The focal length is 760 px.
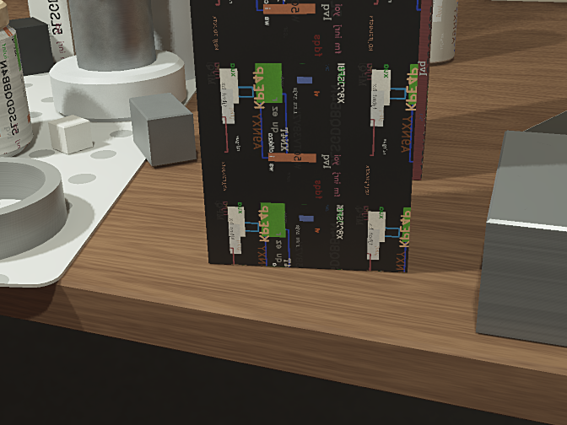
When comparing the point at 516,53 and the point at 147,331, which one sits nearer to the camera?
the point at 147,331

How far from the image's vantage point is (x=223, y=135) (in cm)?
34.9

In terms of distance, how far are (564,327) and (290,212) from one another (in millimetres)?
130

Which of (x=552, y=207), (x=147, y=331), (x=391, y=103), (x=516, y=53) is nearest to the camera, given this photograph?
(x=552, y=207)

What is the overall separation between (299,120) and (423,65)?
132 millimetres

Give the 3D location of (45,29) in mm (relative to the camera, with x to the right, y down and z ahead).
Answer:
(-227, -175, 723)

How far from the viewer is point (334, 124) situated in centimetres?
34.0

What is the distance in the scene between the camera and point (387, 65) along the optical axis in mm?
326

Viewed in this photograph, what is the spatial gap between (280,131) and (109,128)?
266mm

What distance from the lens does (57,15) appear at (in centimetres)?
76.1

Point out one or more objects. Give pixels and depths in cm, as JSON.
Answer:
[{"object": "cube", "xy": [70, 134], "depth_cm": 52.0}, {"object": "block", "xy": [163, 129], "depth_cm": 49.1}]

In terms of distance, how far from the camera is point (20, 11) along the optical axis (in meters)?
1.076

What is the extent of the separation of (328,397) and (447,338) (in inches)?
40.66

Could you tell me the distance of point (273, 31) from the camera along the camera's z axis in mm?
326

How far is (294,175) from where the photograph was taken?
35.3 cm

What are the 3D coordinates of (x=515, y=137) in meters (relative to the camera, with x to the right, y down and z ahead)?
(0.115, -0.038, 0.383)

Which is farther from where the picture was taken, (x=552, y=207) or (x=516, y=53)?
(x=516, y=53)

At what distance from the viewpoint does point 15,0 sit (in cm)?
116.9
